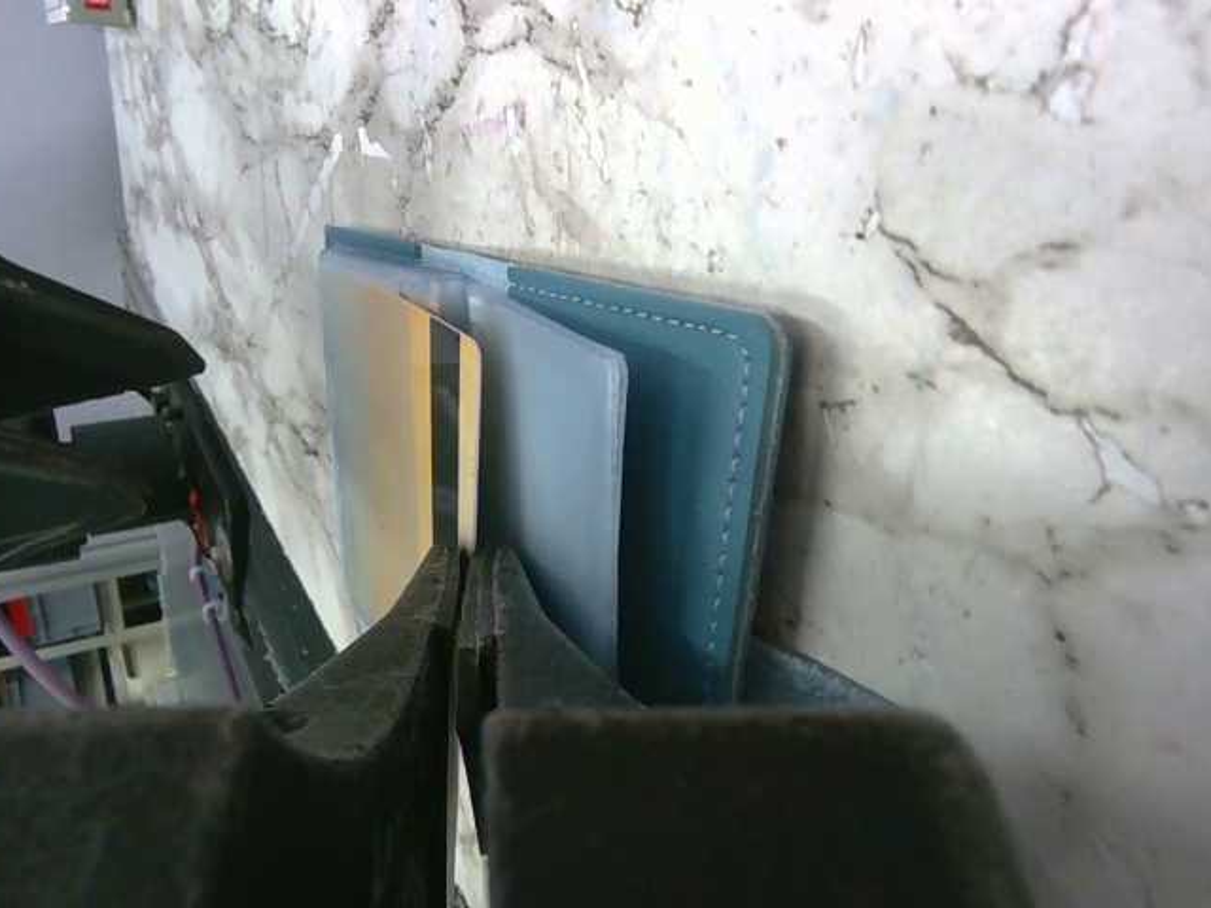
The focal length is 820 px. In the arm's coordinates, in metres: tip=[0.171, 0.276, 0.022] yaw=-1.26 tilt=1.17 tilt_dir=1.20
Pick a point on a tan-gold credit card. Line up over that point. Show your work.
Tan-gold credit card: at (402, 360)
Going straight down, the gripper lands at: (530, 548)
Gap right in the picture: about -0.027 m
Gap up in the picture: about 0.033 m
Picture right, in the arm's axes = (cos(yaw), sin(yaw)) = (cos(-1.26), sin(-1.26)) = (0.306, -0.952)
Picture up, in the arm's axes = (-sin(yaw), cos(yaw)) = (0.952, 0.306)
Move = gap right * picture right + gap up * picture up = -0.027 * (0.306, -0.952) + 0.033 * (0.952, 0.306) = (0.023, 0.036) m
Target = tip + move = (0.171, 0.276) + (0.023, 0.036) = (0.194, 0.312) m
Length of the move = sqrt(0.023^2 + 0.036^2) = 0.043 m
Lined up already (within 0.02 m)? 0.043 >= 0.02, so no
